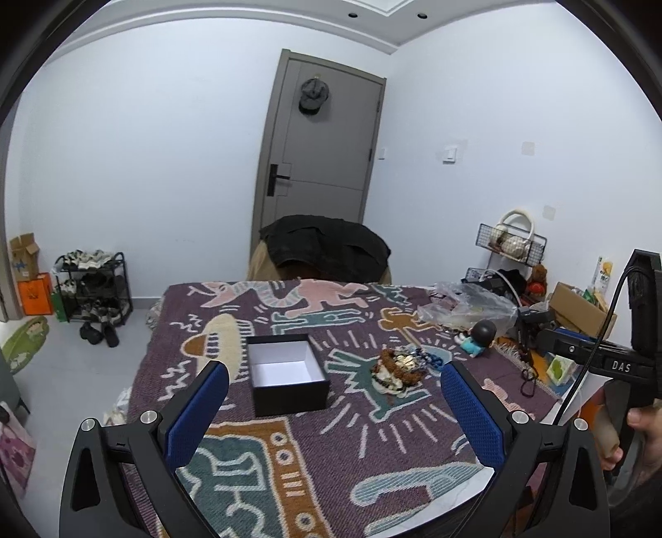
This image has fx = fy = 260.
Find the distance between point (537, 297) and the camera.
About 71 cm.

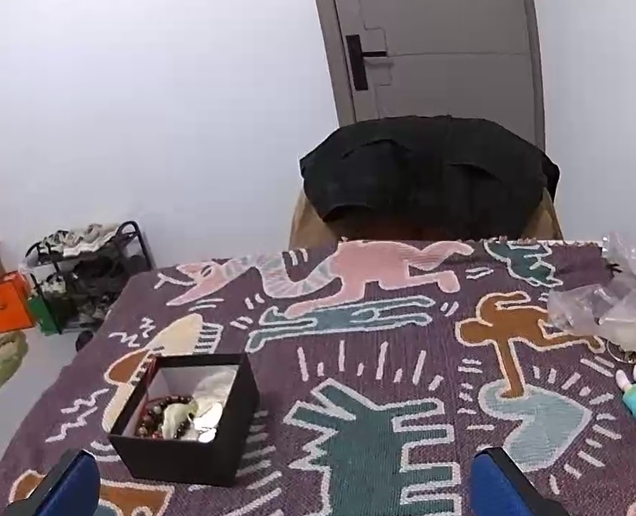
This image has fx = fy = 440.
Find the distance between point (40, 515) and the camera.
About 7 cm.

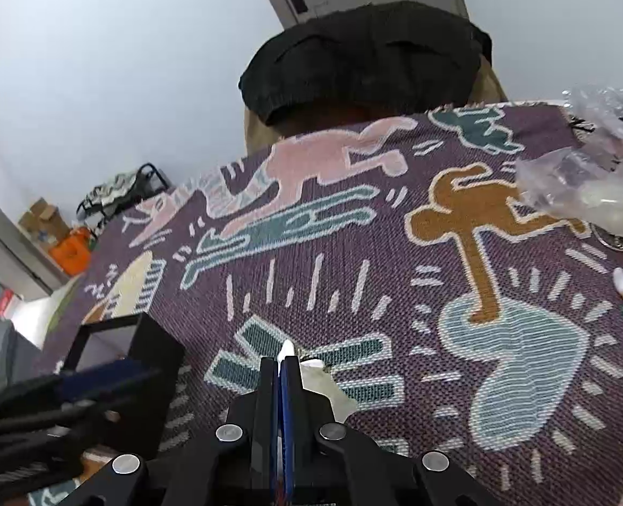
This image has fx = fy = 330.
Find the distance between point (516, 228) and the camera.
About 25 cm.

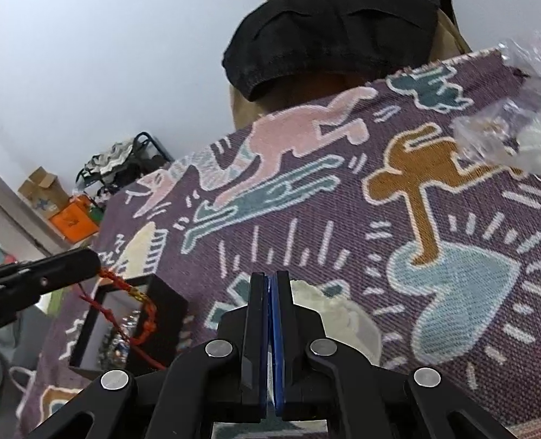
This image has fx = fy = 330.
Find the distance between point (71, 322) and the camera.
About 44 cm.

